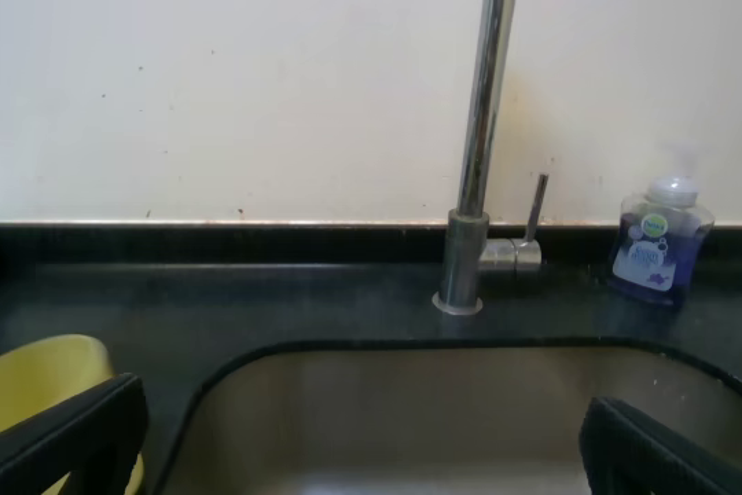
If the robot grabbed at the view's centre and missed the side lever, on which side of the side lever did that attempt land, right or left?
Left.
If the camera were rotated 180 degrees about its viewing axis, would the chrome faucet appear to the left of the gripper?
Yes.
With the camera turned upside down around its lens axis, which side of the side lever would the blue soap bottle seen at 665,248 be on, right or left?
Left.
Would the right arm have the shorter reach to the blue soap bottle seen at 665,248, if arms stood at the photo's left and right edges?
Yes.
